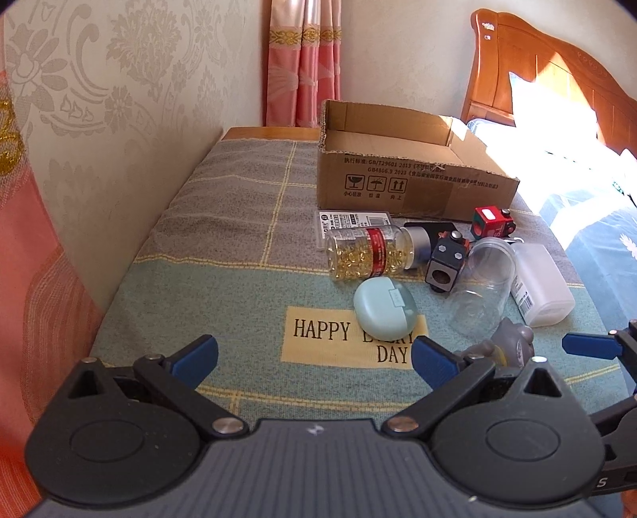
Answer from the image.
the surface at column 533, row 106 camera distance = 99 centimetres
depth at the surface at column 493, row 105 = 110 centimetres
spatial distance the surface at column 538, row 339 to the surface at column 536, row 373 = 22 centimetres
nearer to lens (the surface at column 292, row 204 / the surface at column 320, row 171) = The surface at column 320, row 171
